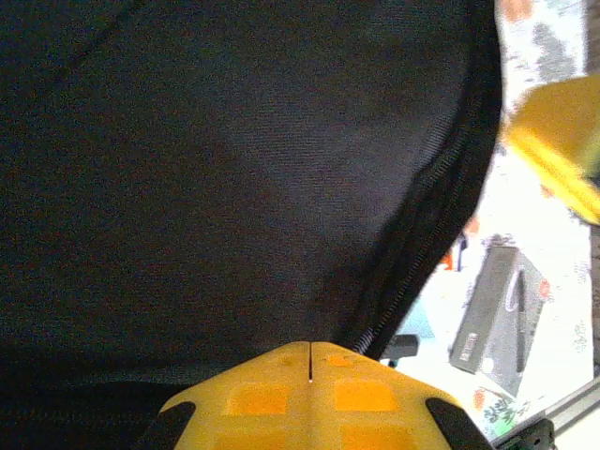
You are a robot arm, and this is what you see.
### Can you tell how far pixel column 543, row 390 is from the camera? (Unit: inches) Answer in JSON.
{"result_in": 19.5}

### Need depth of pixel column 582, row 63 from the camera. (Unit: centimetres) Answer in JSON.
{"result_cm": 56.3}

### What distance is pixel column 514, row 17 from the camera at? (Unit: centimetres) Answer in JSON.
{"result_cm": 46.3}

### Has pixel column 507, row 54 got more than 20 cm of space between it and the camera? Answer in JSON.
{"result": true}

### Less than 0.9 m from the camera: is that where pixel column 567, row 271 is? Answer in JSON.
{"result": true}

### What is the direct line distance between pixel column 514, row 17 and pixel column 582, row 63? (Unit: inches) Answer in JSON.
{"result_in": 7.6}

